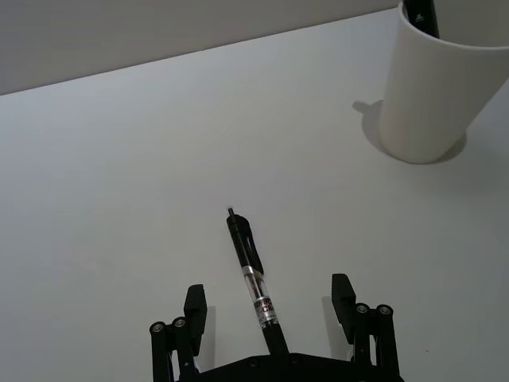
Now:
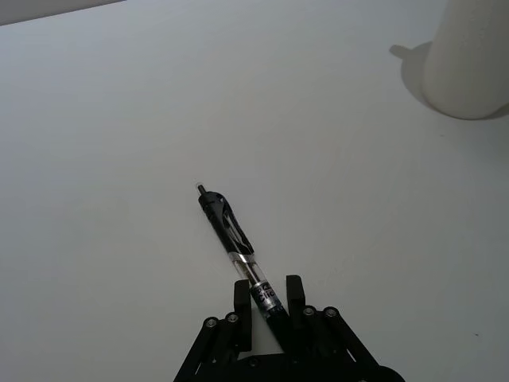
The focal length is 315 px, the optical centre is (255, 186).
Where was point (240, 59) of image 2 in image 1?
[225, 118]
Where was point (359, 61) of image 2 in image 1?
[327, 117]
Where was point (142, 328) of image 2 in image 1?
[139, 355]
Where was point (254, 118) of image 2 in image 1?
[236, 169]
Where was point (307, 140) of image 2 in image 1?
[282, 186]
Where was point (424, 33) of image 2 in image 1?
[381, 90]
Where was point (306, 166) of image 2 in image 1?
[281, 209]
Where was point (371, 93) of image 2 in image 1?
[337, 144]
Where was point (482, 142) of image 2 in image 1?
[430, 183]
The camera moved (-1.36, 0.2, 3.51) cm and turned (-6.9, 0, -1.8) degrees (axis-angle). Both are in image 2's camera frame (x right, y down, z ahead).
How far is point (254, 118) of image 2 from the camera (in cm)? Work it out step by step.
Same point in image 1: (236, 169)
Lens distortion: small
Without the rotation = (236, 169) rotated by (6.9, 0, 1.8) degrees = (237, 130)
Disparity in x = 237 - 254 = -17 px
Pixels from centre = 237 - 255 = -18 px
Depth = (focal length * move right - pixels from centre * move ahead) / disparity = (315 * (-1.36) - (-18) * 3.51) / (-17) = (-428.4 - (-63.18)) / (-17) = -365.22 / (-17) = 21.5 cm
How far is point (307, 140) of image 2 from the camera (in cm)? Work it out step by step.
Same point in image 1: (282, 186)
Lens distortion: small
Without the rotation = (282, 186) rotated by (6.9, 0, 1.8) degrees = (283, 149)
Disparity in x = 283 - 307 = -24 px
Pixels from centre = 283 - 255 = 28 px
Depth = (focal length * move right - pixels from centre * move ahead) / disparity = (315 * (-1.36) - 28 * 3.51) / (-24) = (-428.4 - 98.28) / (-24) = -526.68 / (-24) = 21.9 cm
